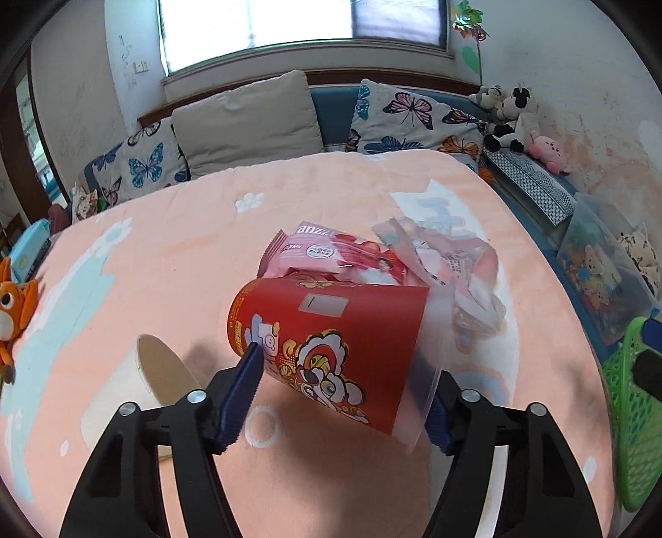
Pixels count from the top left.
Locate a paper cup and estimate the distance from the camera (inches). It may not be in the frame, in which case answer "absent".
x=137, y=385, 4 in

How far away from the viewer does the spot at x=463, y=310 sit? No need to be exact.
5 in

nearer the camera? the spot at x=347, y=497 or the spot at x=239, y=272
the spot at x=347, y=497

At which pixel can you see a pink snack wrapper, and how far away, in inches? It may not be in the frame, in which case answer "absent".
x=331, y=253, 7 in

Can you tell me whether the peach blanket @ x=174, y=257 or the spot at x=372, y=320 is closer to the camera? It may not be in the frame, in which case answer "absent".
the spot at x=372, y=320

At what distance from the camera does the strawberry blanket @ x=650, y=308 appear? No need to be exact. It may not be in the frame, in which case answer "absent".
absent

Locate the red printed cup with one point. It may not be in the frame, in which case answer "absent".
x=331, y=344

